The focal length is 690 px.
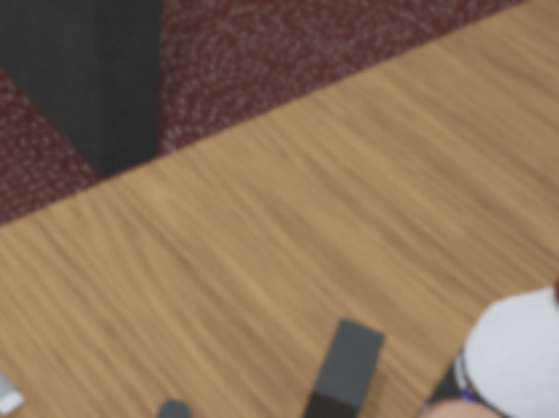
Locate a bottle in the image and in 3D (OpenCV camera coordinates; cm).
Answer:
[541,351], at (12.1, 6.8, 32.7)

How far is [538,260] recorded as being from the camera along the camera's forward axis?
582 mm

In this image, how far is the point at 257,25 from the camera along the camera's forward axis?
258.7 cm

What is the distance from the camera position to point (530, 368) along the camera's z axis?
33.0cm

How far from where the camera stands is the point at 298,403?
45.0cm

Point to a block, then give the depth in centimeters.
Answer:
(344, 378), 41.6 centimeters

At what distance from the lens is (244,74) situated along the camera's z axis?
7.774 ft

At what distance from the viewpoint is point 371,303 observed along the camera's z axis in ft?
1.71
